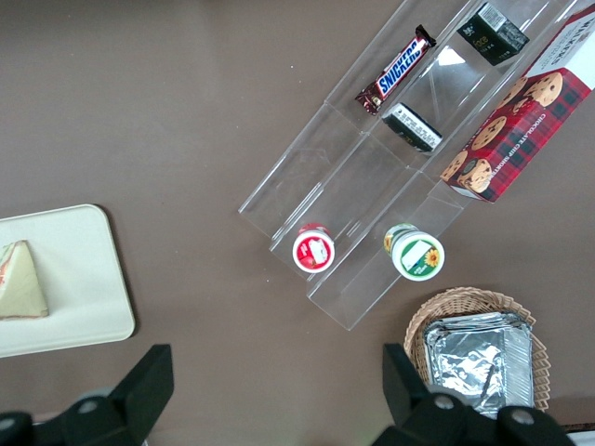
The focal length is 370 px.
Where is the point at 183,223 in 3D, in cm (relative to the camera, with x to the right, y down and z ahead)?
(-20.2, 0.5, 62.4)

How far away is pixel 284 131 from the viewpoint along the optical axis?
59.0 cm

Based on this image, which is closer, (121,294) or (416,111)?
(416,111)

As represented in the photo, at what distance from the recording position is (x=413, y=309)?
63.8cm

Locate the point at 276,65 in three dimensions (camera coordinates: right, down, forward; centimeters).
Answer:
(-4.1, -24.0, 57.2)

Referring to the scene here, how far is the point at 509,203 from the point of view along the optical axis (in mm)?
593

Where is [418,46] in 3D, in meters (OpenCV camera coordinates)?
(0.139, -0.209, 0.445)

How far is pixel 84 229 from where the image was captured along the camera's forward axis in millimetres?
633

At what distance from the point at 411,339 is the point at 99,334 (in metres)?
0.55

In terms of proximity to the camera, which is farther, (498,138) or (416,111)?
(416,111)

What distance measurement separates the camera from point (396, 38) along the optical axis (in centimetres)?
55.4

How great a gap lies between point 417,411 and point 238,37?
1.931ft

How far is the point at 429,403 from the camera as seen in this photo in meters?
0.10

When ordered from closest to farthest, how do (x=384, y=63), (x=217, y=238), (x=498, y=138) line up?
1. (x=498, y=138)
2. (x=384, y=63)
3. (x=217, y=238)

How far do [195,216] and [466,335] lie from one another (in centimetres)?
47.8

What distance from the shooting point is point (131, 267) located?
0.65 meters

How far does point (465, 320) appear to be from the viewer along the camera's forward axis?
23.20 inches

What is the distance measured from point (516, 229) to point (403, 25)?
365 mm

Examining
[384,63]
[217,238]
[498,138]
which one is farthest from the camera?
[217,238]

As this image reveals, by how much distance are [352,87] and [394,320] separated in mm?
395

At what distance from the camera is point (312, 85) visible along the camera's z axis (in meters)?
0.58

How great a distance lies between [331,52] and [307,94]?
71 mm
